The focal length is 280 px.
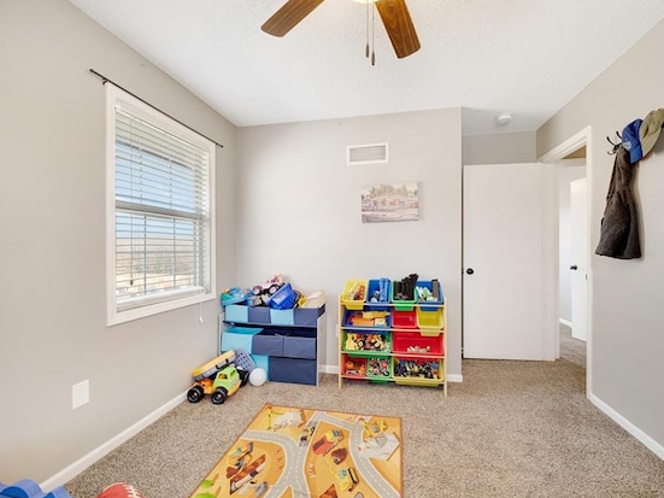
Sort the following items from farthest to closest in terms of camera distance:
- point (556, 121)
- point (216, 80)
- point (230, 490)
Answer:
point (556, 121), point (216, 80), point (230, 490)

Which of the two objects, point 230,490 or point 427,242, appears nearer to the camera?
point 230,490

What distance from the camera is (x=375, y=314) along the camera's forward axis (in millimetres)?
2447

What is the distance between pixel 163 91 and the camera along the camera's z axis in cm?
210

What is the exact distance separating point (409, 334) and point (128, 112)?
264 centimetres

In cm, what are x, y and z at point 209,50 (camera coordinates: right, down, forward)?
(-79, -130, 185)

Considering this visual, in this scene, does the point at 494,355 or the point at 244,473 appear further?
the point at 494,355

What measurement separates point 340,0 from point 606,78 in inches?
78.5

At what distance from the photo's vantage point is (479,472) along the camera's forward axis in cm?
144

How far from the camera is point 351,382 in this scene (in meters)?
2.49

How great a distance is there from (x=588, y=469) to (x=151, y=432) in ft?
8.48

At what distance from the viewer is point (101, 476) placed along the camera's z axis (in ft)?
4.92

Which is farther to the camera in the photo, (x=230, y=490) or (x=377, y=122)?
(x=377, y=122)

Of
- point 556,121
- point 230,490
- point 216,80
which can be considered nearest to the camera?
point 230,490

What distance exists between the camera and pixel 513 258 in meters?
2.87

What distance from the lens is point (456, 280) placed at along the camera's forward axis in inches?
98.6

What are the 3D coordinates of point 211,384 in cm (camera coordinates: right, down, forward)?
(-96, 109, 228)

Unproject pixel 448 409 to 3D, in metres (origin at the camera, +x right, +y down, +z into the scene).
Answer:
(0.88, 1.20, 2.03)

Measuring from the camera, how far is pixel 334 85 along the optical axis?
7.22ft

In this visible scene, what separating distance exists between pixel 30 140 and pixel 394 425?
2.56 m

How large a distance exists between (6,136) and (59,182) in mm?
249

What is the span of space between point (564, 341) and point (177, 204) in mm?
4578

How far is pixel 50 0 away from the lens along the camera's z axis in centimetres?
146
